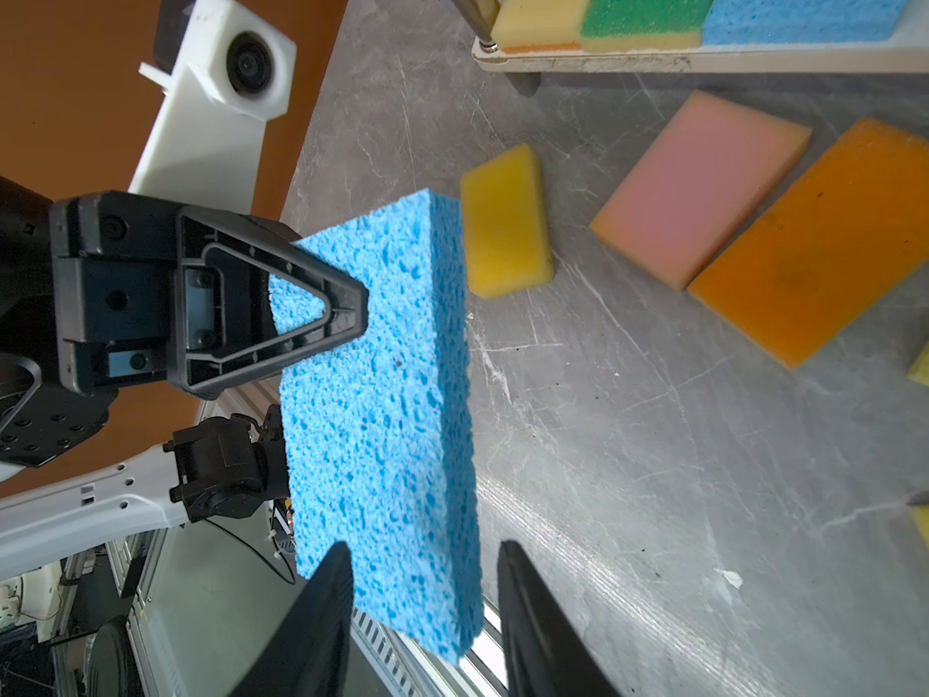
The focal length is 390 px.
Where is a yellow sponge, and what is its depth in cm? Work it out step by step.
Position in the image: (508, 252)
Endpoints: (495, 158), (512, 292)
Size in pixels = sqrt((512 - 495)^2 + (292 - 158)^2) = 135 px
True size: about 11.5 cm
Depth = focal length * true size / size in pixels = 390 * 11.5 / 135 = 33.2 cm
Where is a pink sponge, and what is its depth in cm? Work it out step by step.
Position in the image: (724, 151)
Endpoints: (653, 143), (746, 217)
Size in pixels = sqrt((746 - 653)^2 + (217 - 143)^2) = 119 px
True size: about 7.4 cm
Depth = focal length * true size / size in pixels = 390 * 7.4 / 119 = 24.3 cm
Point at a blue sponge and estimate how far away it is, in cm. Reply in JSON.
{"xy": [376, 419], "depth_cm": 12.2}
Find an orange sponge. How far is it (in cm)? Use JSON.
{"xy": [841, 211], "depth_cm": 21.0}
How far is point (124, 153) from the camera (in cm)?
51.3
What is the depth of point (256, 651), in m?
0.503
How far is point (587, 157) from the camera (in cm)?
32.4
